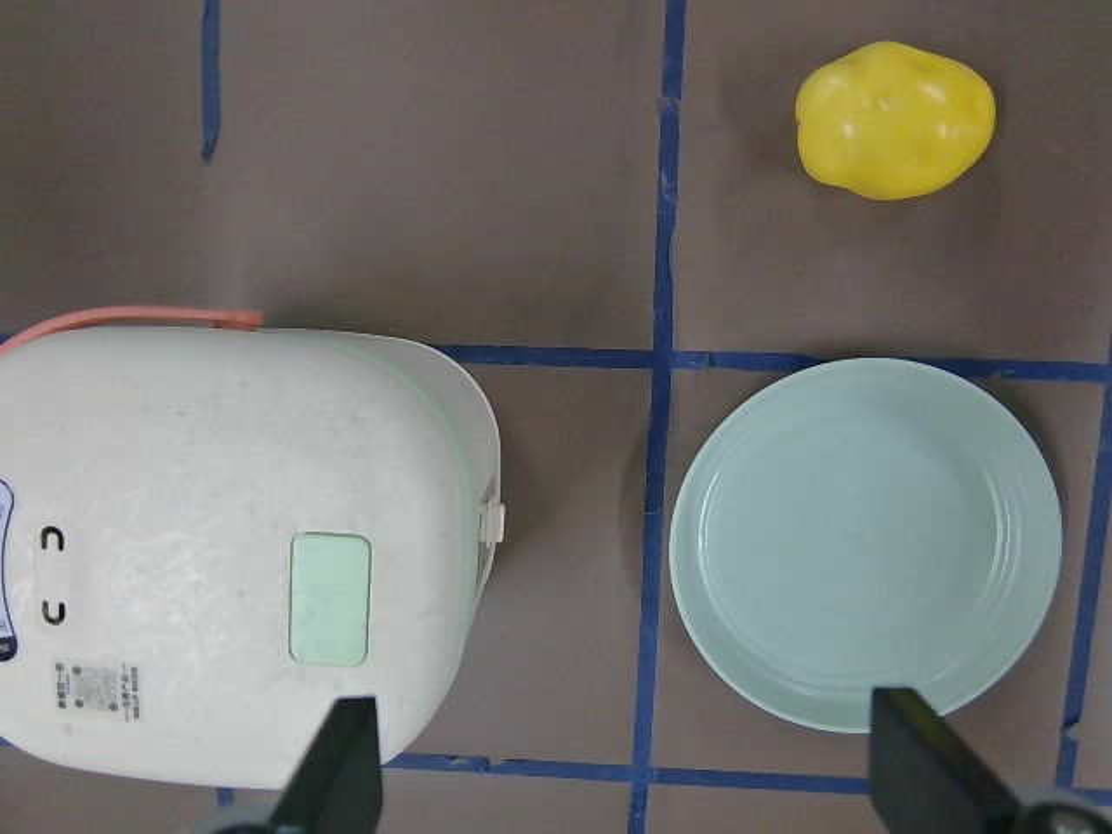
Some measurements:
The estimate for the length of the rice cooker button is 5 cm.
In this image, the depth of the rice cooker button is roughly 27 cm.
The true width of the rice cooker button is 3 cm.
